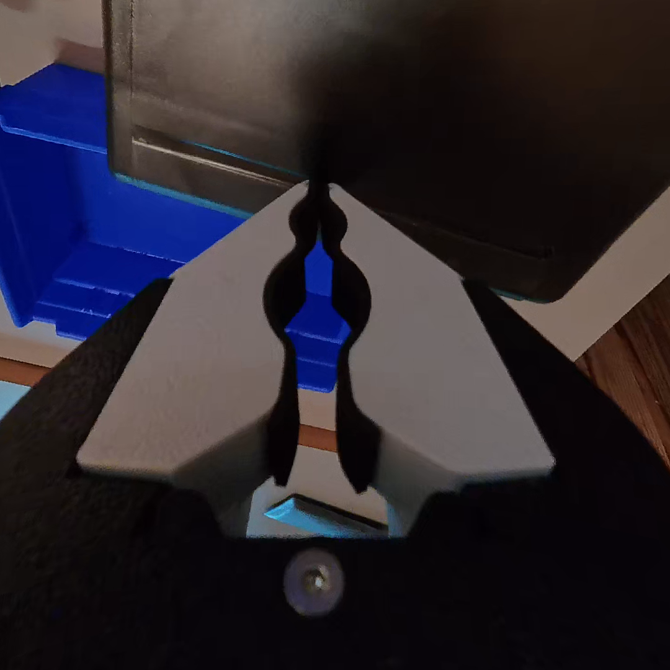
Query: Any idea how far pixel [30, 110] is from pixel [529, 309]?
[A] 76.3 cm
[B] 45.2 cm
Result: B
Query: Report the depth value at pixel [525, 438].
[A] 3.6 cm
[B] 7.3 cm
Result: B
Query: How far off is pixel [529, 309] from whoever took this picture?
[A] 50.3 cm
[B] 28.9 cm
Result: A
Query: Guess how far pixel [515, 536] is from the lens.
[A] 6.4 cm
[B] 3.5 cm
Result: A
